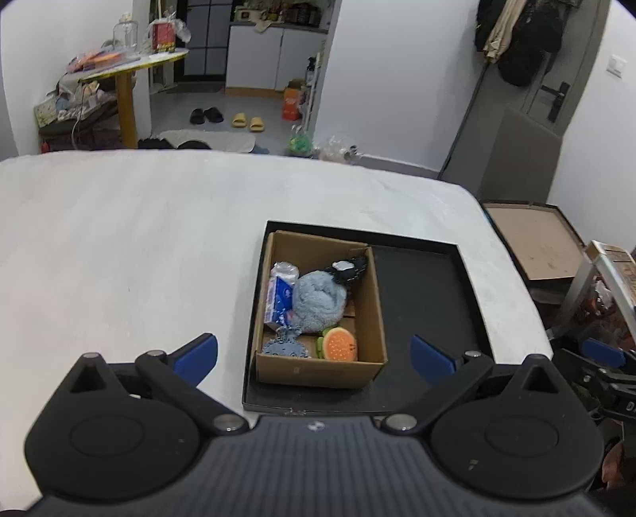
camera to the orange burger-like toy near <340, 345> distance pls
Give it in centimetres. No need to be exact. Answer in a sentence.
Relative to the camera, the orange burger-like toy near <340, 345> sits at a depth of 38 centimetres.
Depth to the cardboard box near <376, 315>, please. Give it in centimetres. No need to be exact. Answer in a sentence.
Seen from the camera, the cardboard box near <376, 315> lies at a depth of 37 centimetres.
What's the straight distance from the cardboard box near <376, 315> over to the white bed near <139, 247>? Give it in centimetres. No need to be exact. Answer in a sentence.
The distance of the cardboard box near <376, 315> from the white bed near <139, 247> is about 44 centimetres.
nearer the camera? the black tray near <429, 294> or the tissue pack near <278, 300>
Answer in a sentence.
Comparing how far the black tray near <429, 294> and the tissue pack near <278, 300> are from the camera, the nearer is the tissue pack.
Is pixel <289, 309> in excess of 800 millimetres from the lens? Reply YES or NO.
NO
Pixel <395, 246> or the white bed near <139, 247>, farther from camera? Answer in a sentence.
Between pixel <395, 246> and the white bed near <139, 247>, the greater distance from the camera belongs to pixel <395, 246>.
